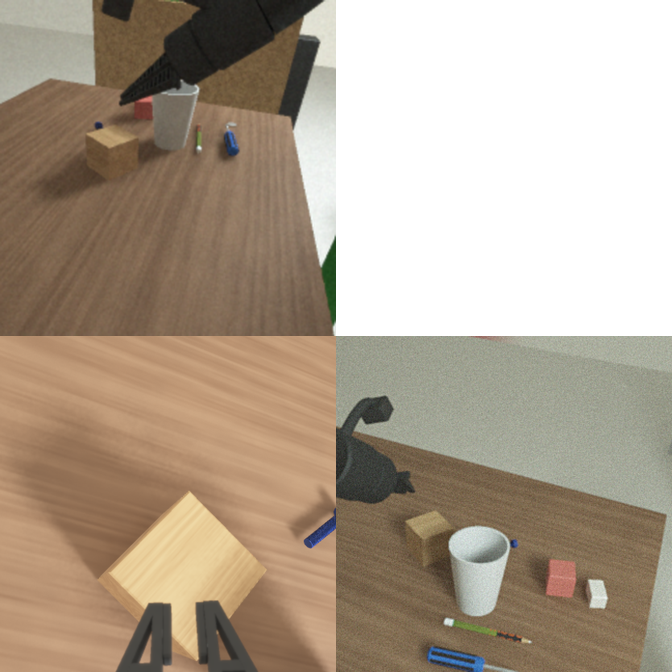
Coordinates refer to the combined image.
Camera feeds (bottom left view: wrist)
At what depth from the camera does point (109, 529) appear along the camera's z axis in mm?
239

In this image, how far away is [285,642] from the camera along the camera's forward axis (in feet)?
0.823

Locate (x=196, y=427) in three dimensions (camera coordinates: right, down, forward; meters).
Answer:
(0.021, -0.055, 0.273)

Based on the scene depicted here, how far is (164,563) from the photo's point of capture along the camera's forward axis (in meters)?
0.184

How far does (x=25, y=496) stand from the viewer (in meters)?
0.231

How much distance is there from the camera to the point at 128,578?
178 millimetres

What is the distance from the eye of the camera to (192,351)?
0.946 feet

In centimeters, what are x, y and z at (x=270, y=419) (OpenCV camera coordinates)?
(7.9, -6.5, 29.2)

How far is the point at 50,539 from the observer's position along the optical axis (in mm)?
229

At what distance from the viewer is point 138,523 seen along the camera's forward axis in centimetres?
24.5

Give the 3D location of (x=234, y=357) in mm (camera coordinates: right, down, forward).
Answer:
(53, -115, 297)

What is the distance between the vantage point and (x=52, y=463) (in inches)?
9.45
